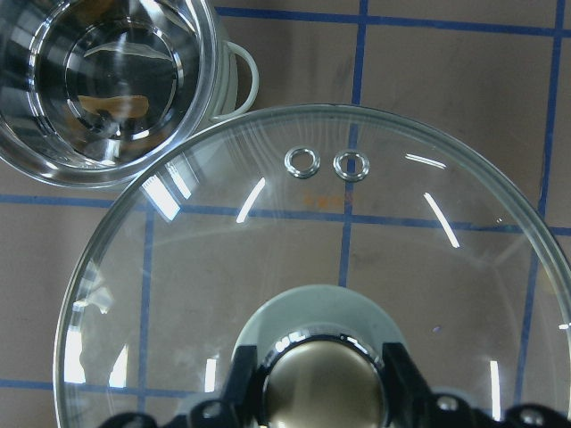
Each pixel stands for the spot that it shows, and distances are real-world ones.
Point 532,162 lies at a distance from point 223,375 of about 45.4 centimeters.
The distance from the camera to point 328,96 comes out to 49.4 centimeters.
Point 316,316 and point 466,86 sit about 43.8 centimeters from each other.
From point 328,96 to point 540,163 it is 26.9 centimeters.
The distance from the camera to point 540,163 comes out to 49.9 centimeters.
